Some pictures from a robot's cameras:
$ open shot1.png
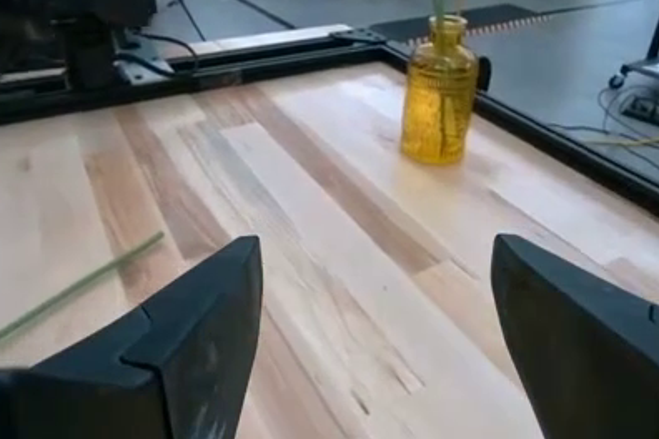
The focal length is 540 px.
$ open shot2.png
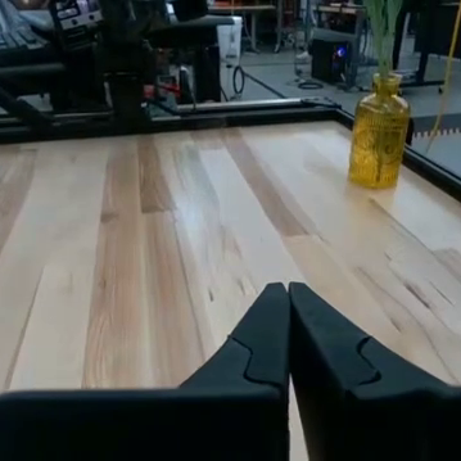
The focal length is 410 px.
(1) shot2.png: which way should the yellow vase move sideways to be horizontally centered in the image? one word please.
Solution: Left
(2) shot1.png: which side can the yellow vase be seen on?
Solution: Right
